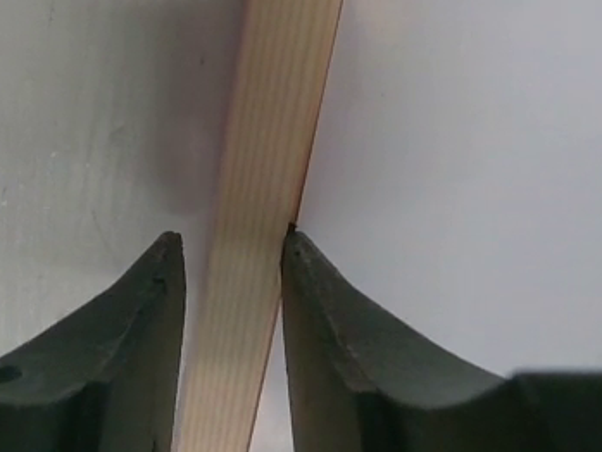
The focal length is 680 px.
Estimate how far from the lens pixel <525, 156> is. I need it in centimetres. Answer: 16.0 cm
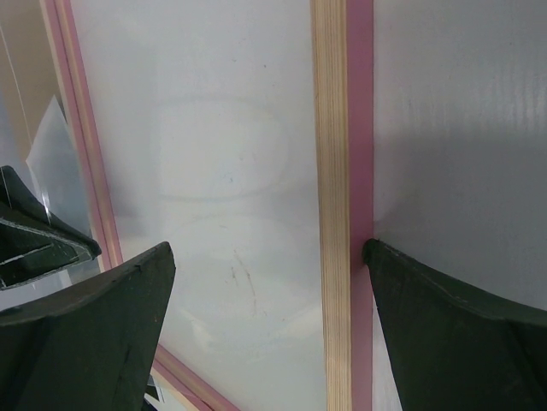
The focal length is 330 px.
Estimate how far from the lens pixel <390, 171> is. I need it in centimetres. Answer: 13.9 cm
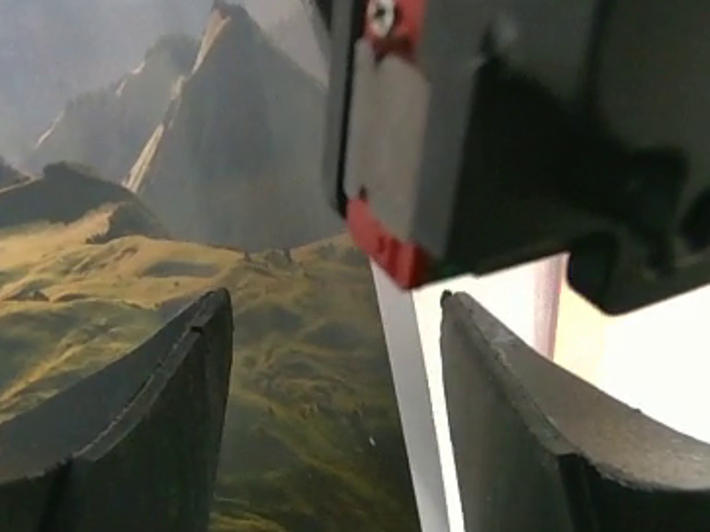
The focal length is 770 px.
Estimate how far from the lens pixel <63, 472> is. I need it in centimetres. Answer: 6.3 cm
